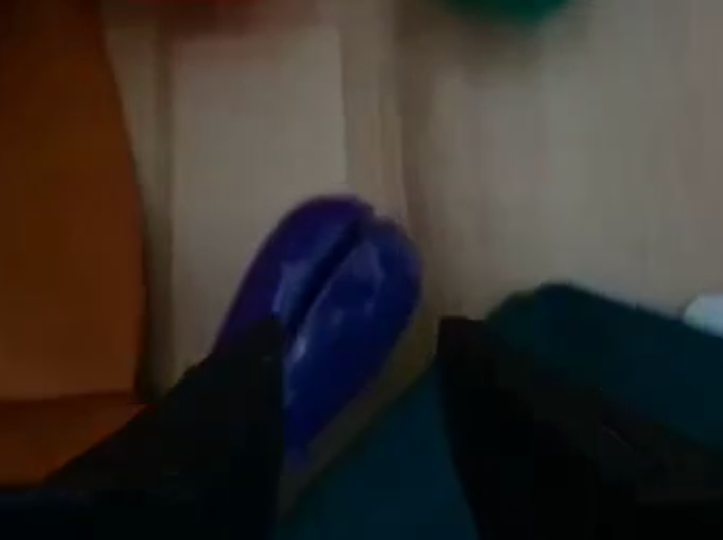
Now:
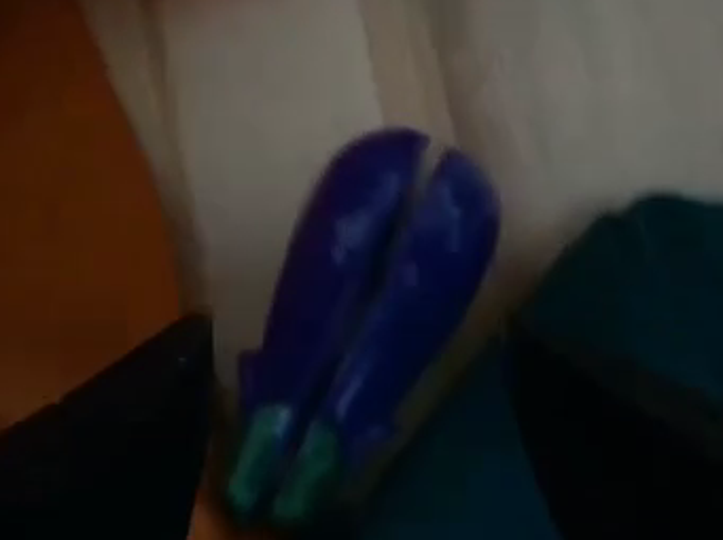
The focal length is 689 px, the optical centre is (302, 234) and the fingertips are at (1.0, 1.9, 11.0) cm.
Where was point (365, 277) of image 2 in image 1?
[296, 312]
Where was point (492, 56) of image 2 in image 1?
[448, 144]
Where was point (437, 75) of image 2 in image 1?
[398, 153]
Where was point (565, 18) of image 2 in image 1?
[514, 122]
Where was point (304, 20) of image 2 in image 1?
[293, 92]
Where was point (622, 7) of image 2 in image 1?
[564, 120]
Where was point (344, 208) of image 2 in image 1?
[289, 256]
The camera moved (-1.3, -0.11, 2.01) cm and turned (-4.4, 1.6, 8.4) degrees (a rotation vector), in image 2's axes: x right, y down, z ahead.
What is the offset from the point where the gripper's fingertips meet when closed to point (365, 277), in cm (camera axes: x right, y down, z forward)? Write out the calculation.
In image 1: (296, 312)
Lens distortion: small
With the camera's turn undone = (296, 312) rotated by (4.4, -1.6, -8.4) degrees = (284, 260)
Shift in x = 284 - 365 = -81 px
Pixels from centre = 284 - 302 = -18 px
Depth = (focal length · move right - pixels from centre · move ahead) / shift = (689 · (-1.3) - (-18) · 2.01) / (-81) = (-895.7 - (-36.18)) / (-81) = -859.52 / (-81) = 10.6 cm
Right of the camera = (x - centre x) · depth / focal length = (365 - 302) · 10.6 / 689 = 1.0 cm
Down from the camera = (y - centre y) · depth / focal length = (277 - 234) · 10.6 / 689 = 0.7 cm
Offset = (right, down, depth) - fingertips = (1.0, 0.7, 10.6) - (1.0, 1.9, 11.0) = (0.0, -1.2, -0.4) cm
Would closing now pinch that exact spot? maybe
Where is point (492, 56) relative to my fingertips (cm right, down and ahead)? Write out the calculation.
In image 1: (448, 144)
Lens distortion: small
With the camera's turn undone = (448, 144) rotated by (4.4, -1.6, -8.4) degrees = (411, 71)
Shift in x = 411 - 492 = -81 px
Pixels from centre = 411 - 302 = 109 px
Depth = (focal length · move right - pixels from centre · move ahead) / shift = (689 · (-1.3) - 109 · 2.01) / (-81) = (-895.7 - 219.09) / (-81) = -1114.79 / (-81) = 13.8 cm
Right of the camera = (x - centre x) · depth / focal length = (492 - 302) · 13.8 / 689 = 3.8 cm
Down from the camera = (y - centre y) · depth / focal length = (56 - 234) · 13.8 / 689 = -3.6 cm
Offset = (right, down, depth) - fingertips = (3.8, -3.6, 13.8) - (1.0, 1.9, 11.0) = (2.8, -5.5, 2.8) cm
Would closing now pinch that exact spot? no
